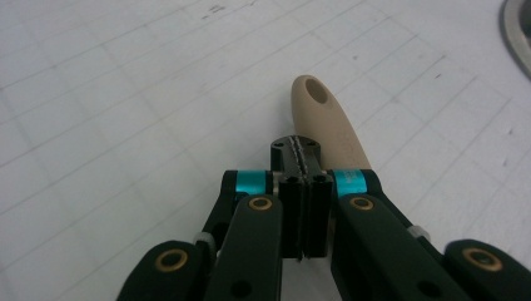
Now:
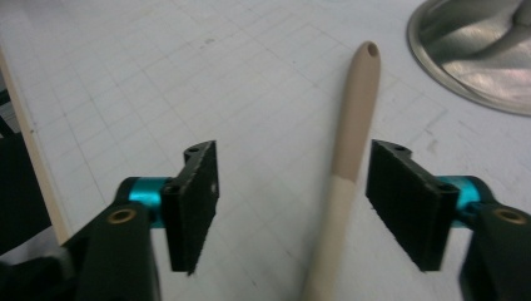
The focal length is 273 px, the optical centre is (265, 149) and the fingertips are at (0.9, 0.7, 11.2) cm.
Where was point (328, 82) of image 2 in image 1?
[415, 95]
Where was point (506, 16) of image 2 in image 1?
out of view
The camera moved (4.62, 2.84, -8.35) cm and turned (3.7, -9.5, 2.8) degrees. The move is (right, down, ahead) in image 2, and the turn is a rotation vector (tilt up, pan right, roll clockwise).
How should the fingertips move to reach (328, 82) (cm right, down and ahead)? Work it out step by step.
Match in image 1: (415, 95)
Lens distortion: small
With the camera's turn undone = (415, 95) rotated by (-3.7, 9.5, -2.8) degrees = (475, 99)
Shift in x = 475 - 328 = 147 px
Pixels from centre = 475 - 265 = 210 px
Depth = (focal length * move right - pixels from centre * move ahead) / shift = (273 * 4.62 - 210 * (-8.35)) / 147 = (1261.26 - (-1753.5)) / 147 = 3014.76 / 147 = 20.5 cm
Right of the camera = (x - centre x) * depth / focal length = (328 - 265) * 20.5 / 273 = 4.7 cm
Down from the camera = (y - centre y) * depth / focal length = (82 - 149) * 20.5 / 273 = -5.0 cm
From the fingertips = (right, down, depth) - fingertips = (4.7, -5.0, 20.5) - (0.9, 0.7, 11.2) = (3.8, -5.7, 9.3) cm
Is that point where the fingertips would close? no
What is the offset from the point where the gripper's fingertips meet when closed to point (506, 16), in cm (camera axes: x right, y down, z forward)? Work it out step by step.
Match in image 1: out of view, so can't triangulate
Depth ~ 21.0 cm
Right of the camera ~ 18.7 cm
Down from the camera ~ -10.3 cm
From the fingertips = (right, down, depth) - fingertips = (18.7, -10.3, 21.0) - (0.9, 0.7, 11.2) = (17.8, -11.0, 9.8) cm
Is that point where the fingertips would close? no
